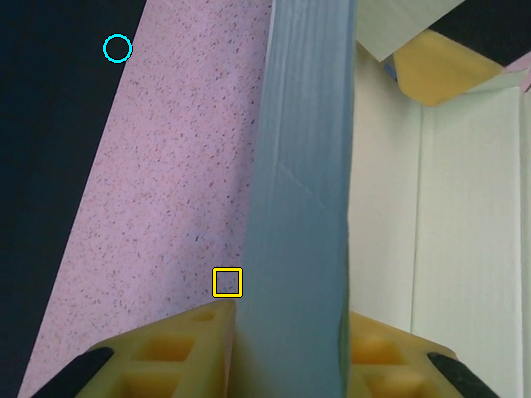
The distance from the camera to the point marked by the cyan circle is 13.5 inches.
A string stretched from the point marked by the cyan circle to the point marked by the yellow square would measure 11.4 inches.
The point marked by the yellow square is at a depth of 8.1 inches.
